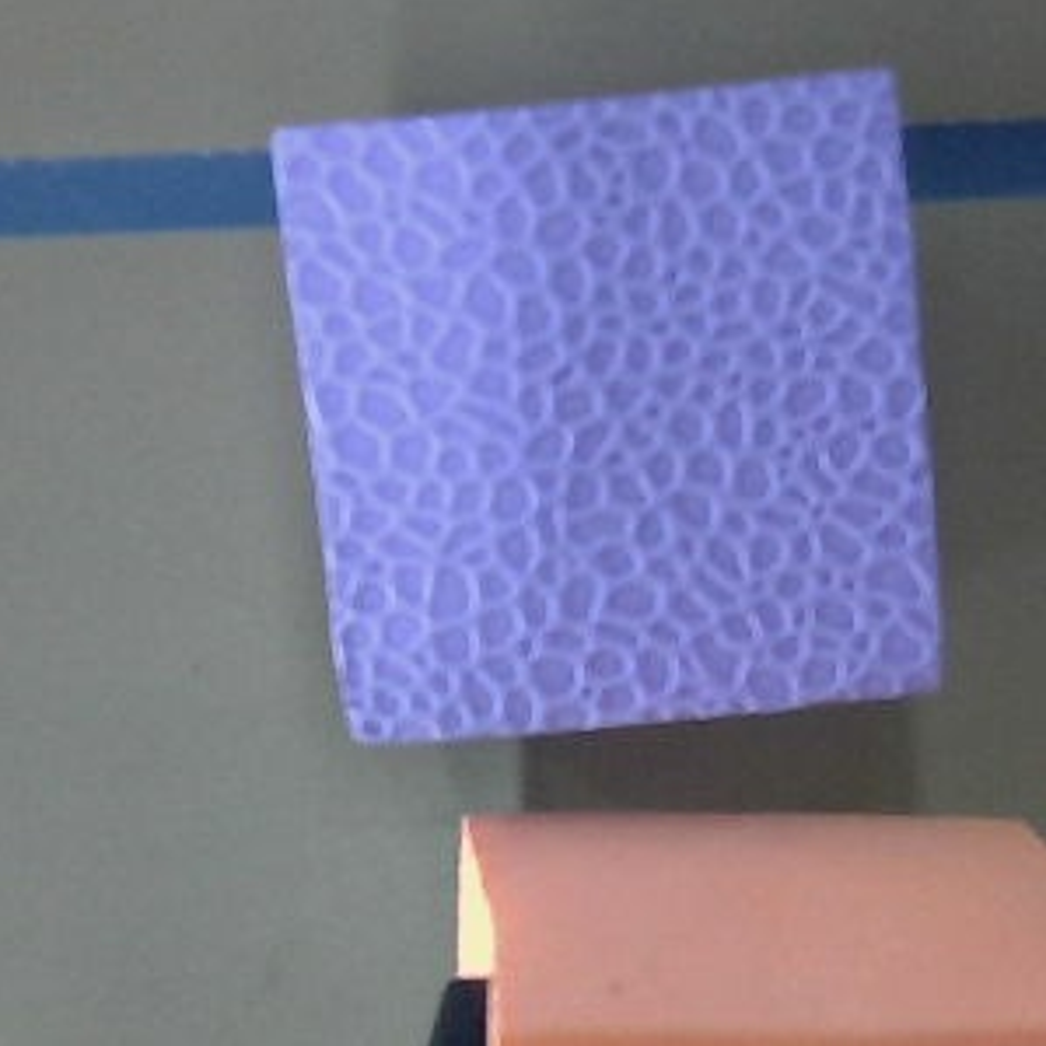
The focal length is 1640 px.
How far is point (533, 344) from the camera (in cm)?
15.2
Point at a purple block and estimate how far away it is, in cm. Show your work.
Pixel: (606, 330)
Opposite edges: (582, 103), (645, 722)
Span in pixels = sqrt((645 - 582)^2 + (722 - 103)^2) = 622 px
Actual span: about 5.8 cm
Distance = focal length * actual span / span in pixels = 1640 * 5.8 / 622 = 15.3 cm
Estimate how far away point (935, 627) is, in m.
0.157
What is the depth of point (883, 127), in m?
0.150
